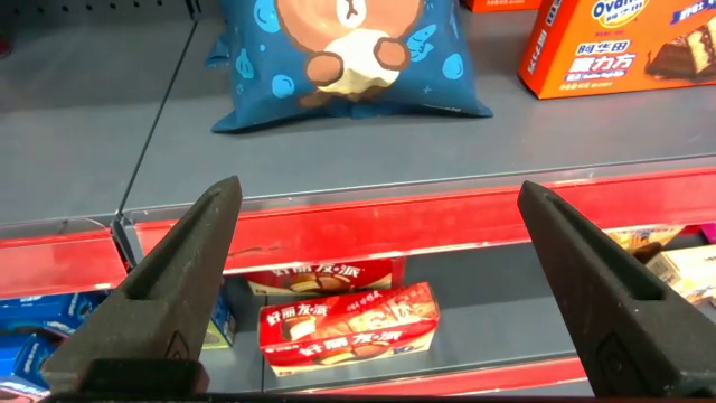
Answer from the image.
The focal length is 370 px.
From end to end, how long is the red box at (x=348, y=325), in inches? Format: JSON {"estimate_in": 9.2}
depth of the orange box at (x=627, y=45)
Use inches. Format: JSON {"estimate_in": 10.2}
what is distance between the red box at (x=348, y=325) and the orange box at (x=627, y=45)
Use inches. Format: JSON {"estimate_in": 15.7}
